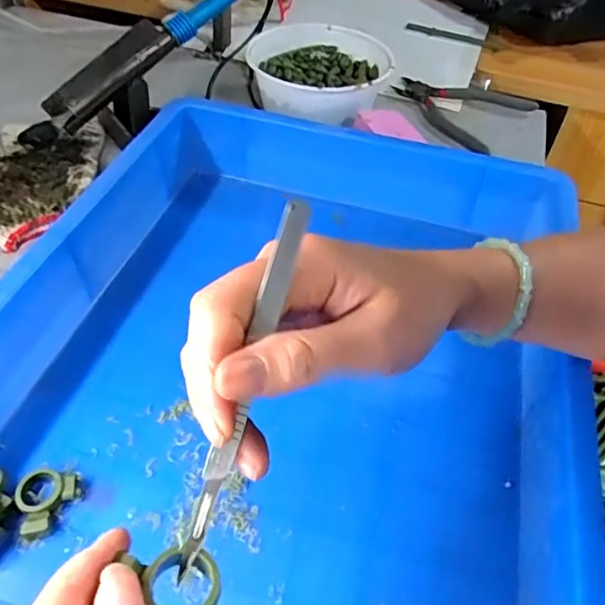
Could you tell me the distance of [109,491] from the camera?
0.351m

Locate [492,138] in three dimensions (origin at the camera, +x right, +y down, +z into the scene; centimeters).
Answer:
(25.3, -21.8, 72.1)

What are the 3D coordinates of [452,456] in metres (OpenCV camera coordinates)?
(0.099, 0.100, 0.369)

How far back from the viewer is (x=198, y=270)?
0.489 meters

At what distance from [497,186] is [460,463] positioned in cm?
25.1

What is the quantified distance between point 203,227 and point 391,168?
0.603 feet

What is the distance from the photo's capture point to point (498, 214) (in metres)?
0.506

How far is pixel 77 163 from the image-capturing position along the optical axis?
0.573 metres

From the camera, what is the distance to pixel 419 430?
37.6 cm

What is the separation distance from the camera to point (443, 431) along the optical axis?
378 mm

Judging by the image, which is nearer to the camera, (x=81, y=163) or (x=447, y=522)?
(x=447, y=522)

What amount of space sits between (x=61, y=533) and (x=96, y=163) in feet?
1.210

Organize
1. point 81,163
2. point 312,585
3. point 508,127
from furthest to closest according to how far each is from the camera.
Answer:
point 508,127, point 81,163, point 312,585

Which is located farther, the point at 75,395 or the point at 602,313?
the point at 75,395

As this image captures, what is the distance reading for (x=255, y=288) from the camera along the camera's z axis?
0.644 feet

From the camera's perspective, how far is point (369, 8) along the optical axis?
920 millimetres

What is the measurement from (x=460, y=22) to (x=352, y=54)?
30.8 centimetres

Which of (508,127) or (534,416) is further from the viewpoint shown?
(508,127)

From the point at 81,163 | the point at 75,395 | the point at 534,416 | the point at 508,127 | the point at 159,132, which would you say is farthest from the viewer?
the point at 508,127

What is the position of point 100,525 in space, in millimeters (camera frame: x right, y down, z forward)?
(-118, 129, 338)

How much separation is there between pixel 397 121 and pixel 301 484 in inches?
16.03

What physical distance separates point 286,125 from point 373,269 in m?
0.330

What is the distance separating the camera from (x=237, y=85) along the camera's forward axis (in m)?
0.743
